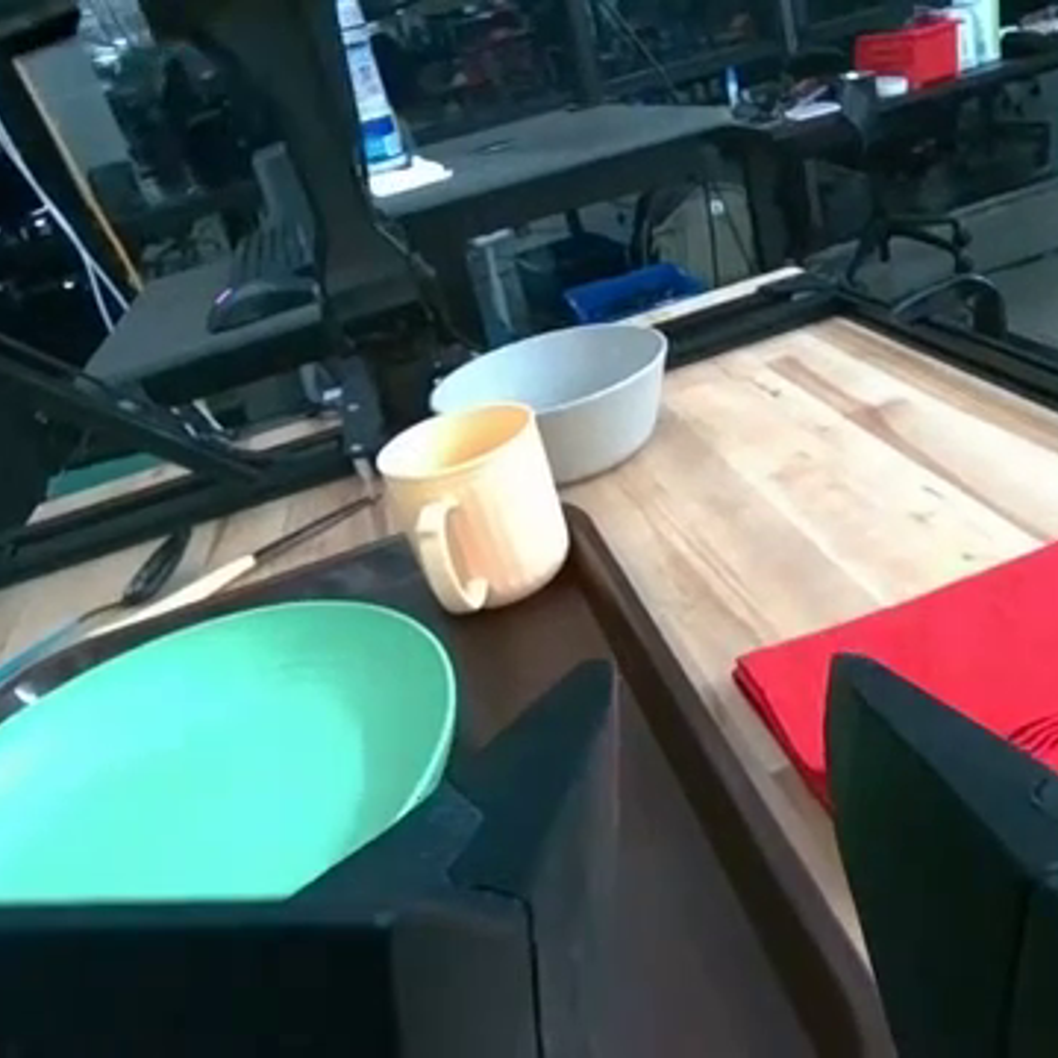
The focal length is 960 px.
The green plate located at (227,753) stays where it is. Does the bowl located at (580,371) need to be moved left or right to reach it? Answer: left
Moving the green plate located at (227,753) horizontally to reach the tan mug: right or left? Answer: right
Would getting the green plate located at (227,753) to the bowl located at (580,371) involve moving it closer to the camera or farther from the camera? Answer: farther
If the gripper fingers can only open to 10 centimetres, is the tan mug too wide to fit between them? (yes/no) Answer: No.
Tell me whether the bowl located at (580,371) has to head closer to the camera or farther from the camera to reach the tan mug. Answer: closer
